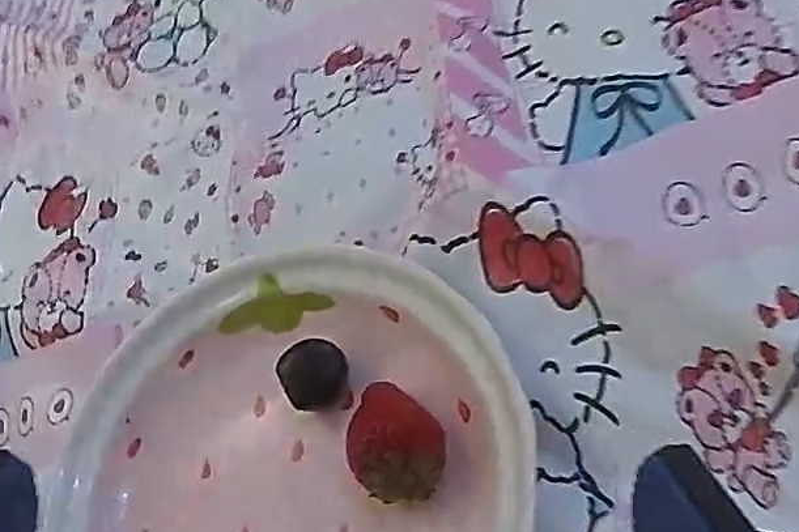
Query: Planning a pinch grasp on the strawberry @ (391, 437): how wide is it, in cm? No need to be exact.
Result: 3
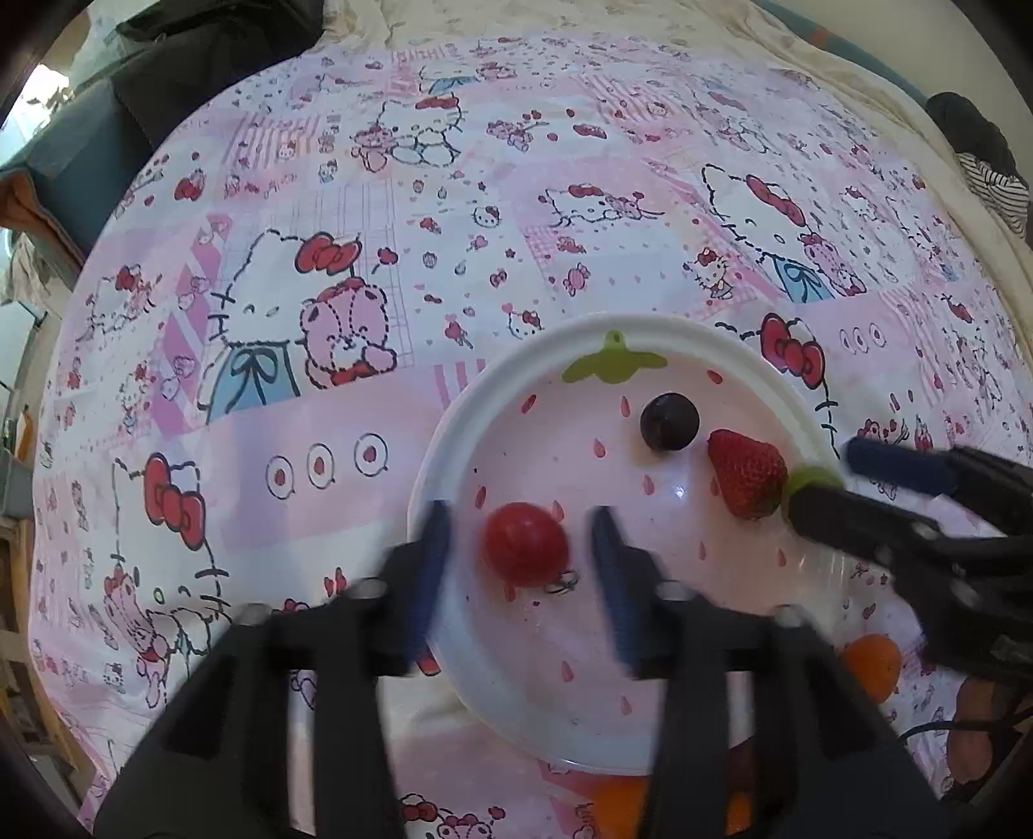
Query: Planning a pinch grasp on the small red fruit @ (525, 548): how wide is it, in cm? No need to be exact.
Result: 3
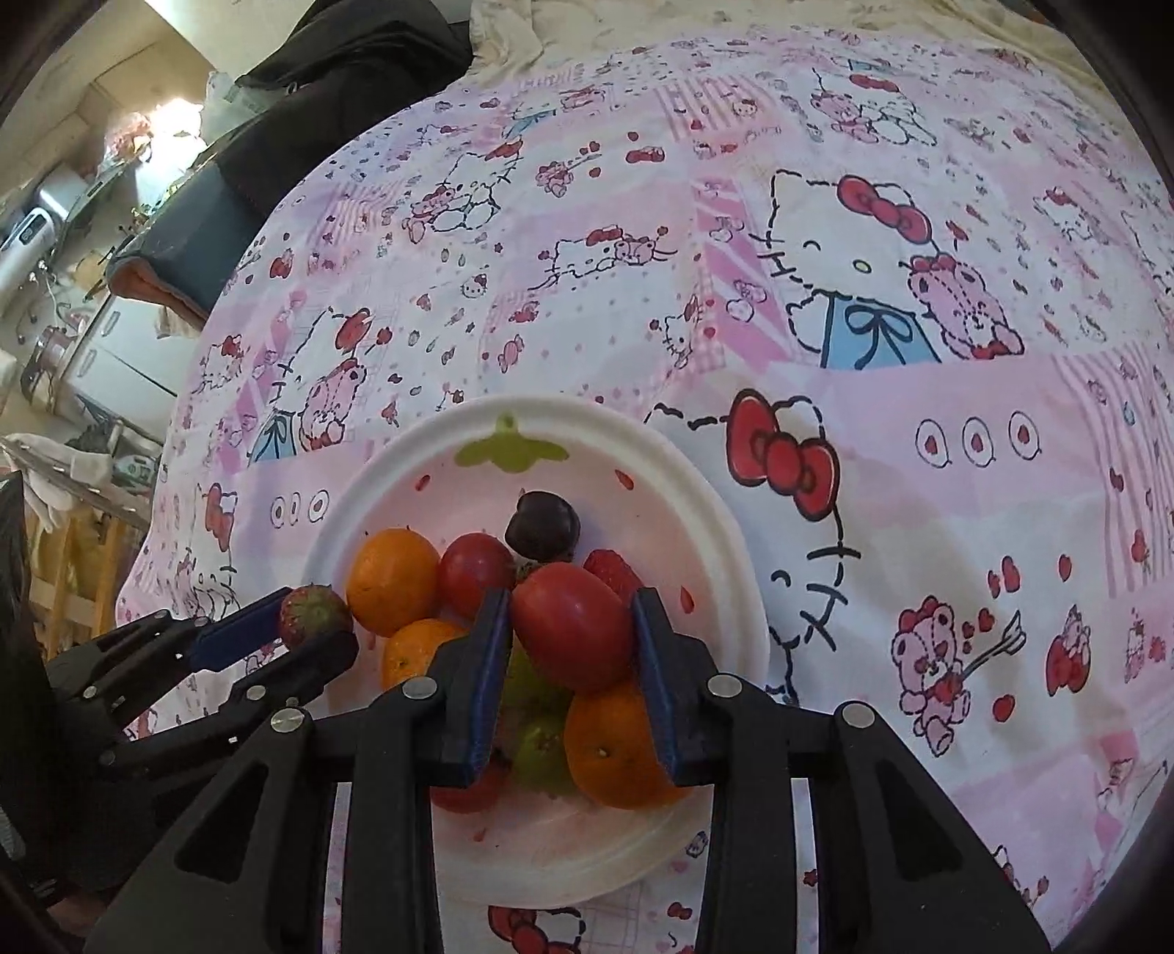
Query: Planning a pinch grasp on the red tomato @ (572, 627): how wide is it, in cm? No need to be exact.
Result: 3
